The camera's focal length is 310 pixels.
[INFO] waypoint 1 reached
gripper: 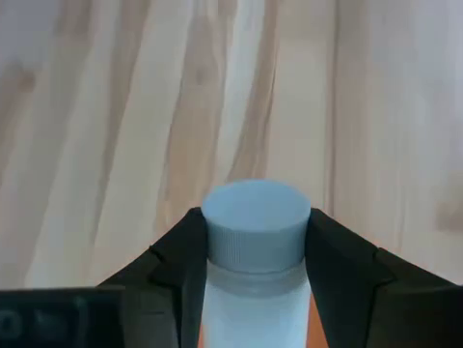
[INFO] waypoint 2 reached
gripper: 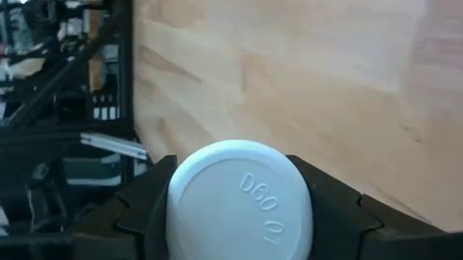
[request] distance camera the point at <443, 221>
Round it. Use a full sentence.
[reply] The camera's distance to the point at <443, 221> comes out to 5in.
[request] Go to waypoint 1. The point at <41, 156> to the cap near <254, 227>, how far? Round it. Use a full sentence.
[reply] Going straight from the point at <41, 156> to the cap near <254, 227> covers 10in.
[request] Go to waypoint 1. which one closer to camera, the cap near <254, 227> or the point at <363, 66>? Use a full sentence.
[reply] Of the cap near <254, 227> and the point at <363, 66>, the camera is closer to the cap near <254, 227>.
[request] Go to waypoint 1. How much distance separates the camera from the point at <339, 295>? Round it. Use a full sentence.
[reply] The point at <339, 295> has a depth from the camera of 3in.
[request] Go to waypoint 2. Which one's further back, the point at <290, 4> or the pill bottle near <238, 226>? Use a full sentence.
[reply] Of the pair the point at <290, 4> and the pill bottle near <238, 226>, the one farther out is the point at <290, 4>.
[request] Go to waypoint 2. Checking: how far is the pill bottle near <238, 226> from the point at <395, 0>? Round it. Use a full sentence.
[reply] The straight-line distance between the pill bottle near <238, 226> and the point at <395, 0> is 5in.
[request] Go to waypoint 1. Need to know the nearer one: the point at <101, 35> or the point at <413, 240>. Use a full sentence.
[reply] Measured from the camera, the closer of the point at <101, 35> and the point at <413, 240> is the point at <413, 240>.
